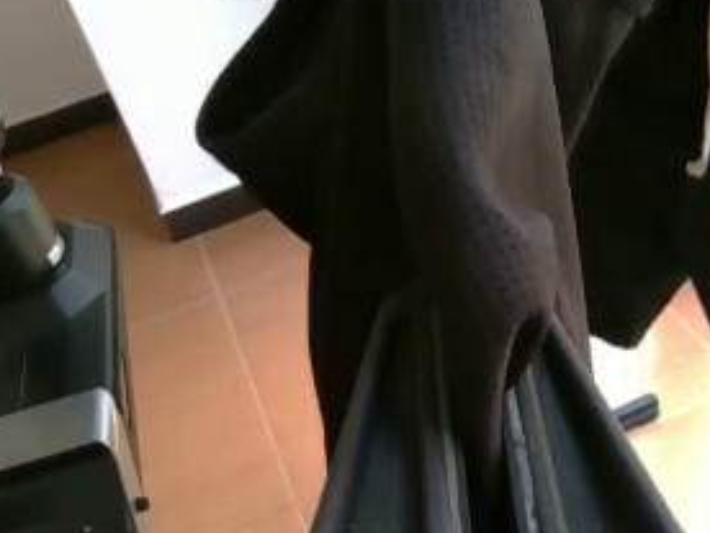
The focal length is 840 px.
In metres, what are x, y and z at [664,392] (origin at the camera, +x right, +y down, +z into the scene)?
(0.536, 0.221, 1.411)

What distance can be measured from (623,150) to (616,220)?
70 millimetres

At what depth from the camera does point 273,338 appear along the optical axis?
66.61 inches

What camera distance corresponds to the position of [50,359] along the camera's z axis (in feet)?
1.906

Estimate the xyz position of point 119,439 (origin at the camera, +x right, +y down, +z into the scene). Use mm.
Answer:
(-152, 113, 537)

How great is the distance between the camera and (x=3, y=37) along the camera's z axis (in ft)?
7.743

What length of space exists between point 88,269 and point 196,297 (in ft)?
3.986

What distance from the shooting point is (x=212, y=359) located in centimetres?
168.7

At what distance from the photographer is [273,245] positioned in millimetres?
1929

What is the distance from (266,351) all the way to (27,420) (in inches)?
44.60

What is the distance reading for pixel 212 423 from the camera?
5.099ft

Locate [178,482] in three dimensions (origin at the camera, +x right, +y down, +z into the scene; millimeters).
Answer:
(-314, 386, 1462)

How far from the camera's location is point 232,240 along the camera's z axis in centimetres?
197.5

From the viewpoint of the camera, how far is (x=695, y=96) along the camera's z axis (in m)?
0.546

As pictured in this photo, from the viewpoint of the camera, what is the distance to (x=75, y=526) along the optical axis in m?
0.498
